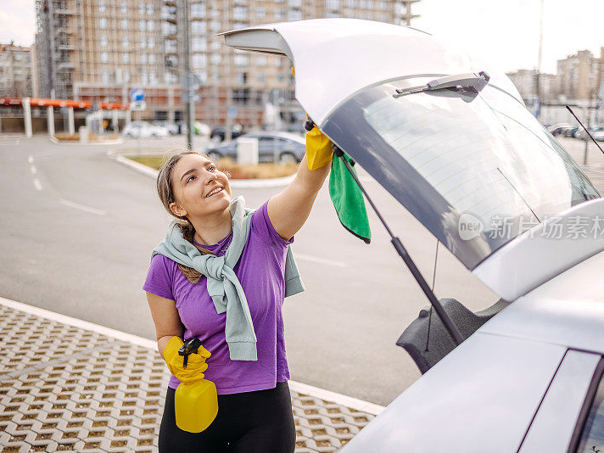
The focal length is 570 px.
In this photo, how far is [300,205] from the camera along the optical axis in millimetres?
2012

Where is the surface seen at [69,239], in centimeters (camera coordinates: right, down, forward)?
(-397, 22, 975)

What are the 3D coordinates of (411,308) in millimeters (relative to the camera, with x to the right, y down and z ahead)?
(1216, 906, 6290)

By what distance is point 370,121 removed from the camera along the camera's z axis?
1511 mm

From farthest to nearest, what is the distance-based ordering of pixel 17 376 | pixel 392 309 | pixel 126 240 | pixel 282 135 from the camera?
1. pixel 282 135
2. pixel 126 240
3. pixel 392 309
4. pixel 17 376

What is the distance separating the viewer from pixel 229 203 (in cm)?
216

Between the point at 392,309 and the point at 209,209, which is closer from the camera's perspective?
the point at 209,209

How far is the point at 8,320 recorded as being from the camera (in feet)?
18.7

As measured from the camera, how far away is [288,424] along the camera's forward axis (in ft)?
7.10

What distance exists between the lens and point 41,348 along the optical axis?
4.99 meters

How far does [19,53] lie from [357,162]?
14.0 m

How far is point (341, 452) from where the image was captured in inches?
58.0

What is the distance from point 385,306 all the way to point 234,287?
4.49 m

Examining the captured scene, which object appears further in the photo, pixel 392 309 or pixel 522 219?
pixel 392 309

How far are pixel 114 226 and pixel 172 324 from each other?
9310 millimetres

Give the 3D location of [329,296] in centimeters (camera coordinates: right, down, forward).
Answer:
(33, 83, 674)

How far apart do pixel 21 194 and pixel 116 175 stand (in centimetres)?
552

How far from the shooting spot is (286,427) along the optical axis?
215 centimetres

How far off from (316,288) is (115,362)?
293 cm

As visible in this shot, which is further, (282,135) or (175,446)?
(282,135)

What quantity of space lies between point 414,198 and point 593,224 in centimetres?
62

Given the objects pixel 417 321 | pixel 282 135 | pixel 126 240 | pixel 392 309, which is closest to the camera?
pixel 417 321

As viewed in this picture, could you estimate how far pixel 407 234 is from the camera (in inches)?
396
